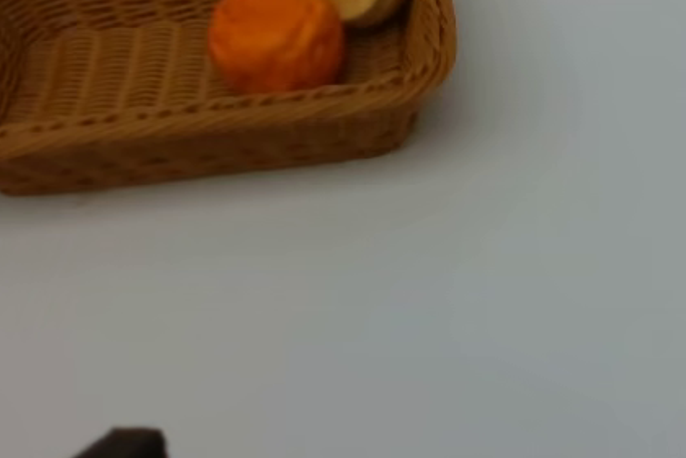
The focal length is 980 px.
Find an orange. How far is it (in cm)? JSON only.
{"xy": [275, 31], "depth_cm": 52.8}
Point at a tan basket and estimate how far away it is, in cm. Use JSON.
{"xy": [97, 89], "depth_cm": 59.2}
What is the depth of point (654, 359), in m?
0.441
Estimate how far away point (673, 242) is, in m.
0.488
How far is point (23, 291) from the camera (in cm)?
49.9
